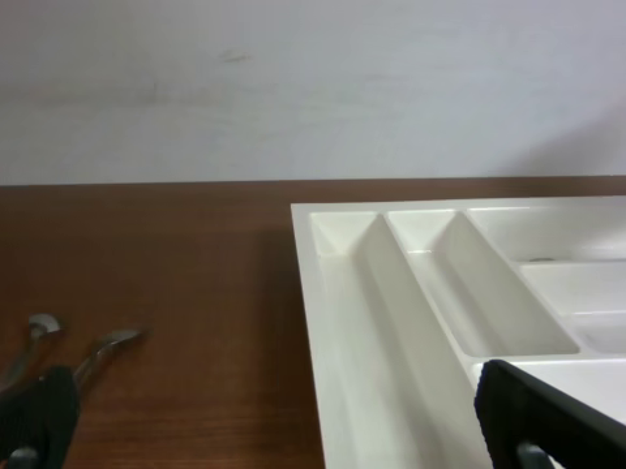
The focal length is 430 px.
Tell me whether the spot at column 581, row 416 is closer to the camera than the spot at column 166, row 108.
Yes.

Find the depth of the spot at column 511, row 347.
34.1 cm.

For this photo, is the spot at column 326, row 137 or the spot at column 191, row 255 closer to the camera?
The spot at column 191, row 255.

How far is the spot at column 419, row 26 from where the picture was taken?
54.5 cm.

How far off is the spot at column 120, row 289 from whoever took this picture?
38.8 cm.

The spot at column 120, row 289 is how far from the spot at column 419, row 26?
47.3 cm.

